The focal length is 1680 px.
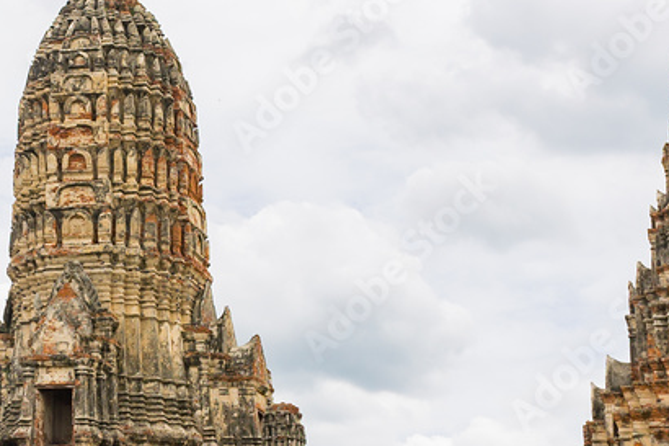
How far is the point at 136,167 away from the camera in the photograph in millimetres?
44202

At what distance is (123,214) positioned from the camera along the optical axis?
43642 mm

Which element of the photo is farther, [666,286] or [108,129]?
[108,129]

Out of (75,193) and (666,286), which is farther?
(75,193)

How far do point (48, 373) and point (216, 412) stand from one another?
15.7 feet

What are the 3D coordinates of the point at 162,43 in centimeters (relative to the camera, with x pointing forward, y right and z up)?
(4700, -481, 500)

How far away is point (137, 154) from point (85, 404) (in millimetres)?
7614

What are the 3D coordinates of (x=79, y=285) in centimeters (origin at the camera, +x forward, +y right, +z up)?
(4197, -642, -155)

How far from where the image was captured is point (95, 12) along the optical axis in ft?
151

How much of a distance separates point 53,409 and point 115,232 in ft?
16.4

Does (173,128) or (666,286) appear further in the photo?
(173,128)

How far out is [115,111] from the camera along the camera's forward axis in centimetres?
4443

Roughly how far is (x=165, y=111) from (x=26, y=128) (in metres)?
3.77

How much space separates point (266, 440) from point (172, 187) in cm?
1073

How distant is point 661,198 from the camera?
34.4 meters

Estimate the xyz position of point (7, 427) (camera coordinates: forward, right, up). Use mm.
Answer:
(40418, -7975, -4966)

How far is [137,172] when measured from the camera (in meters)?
44.2

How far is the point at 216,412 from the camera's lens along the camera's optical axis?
141 feet

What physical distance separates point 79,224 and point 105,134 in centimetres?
253

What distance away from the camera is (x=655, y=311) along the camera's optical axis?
3351 centimetres

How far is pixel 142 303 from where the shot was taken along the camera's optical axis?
141 ft
